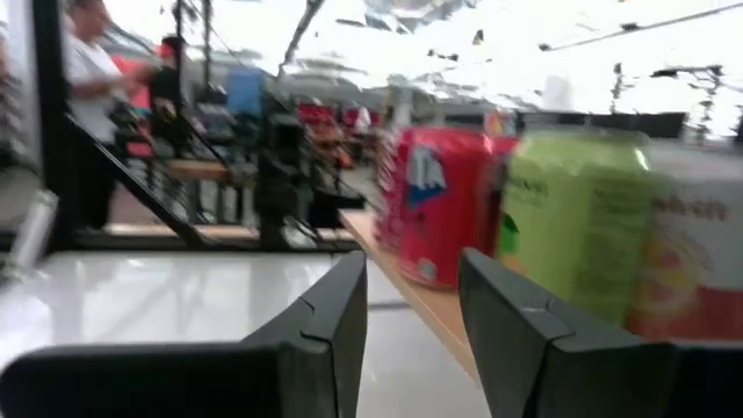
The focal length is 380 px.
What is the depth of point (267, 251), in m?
0.76
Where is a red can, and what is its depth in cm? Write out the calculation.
Position in the image: (449, 158)
Opposite edges: (436, 284), (454, 130)
Apparent span = √((454 − 436)² + (284 − 130)²) = 155 px
True span ≈ 12.0 cm
Distance = focal length × true span ÷ apparent span = 380 × 12.0 ÷ 155 = 29.4 cm
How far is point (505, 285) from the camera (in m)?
0.08
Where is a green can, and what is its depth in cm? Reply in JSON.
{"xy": [578, 185], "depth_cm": 17.3}
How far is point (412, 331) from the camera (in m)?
0.50
